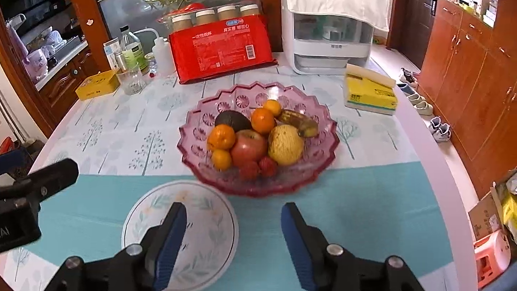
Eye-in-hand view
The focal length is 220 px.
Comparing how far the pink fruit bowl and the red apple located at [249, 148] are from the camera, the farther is the pink fruit bowl.
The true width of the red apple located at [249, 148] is 6.4cm.
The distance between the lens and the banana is 31.6cm.
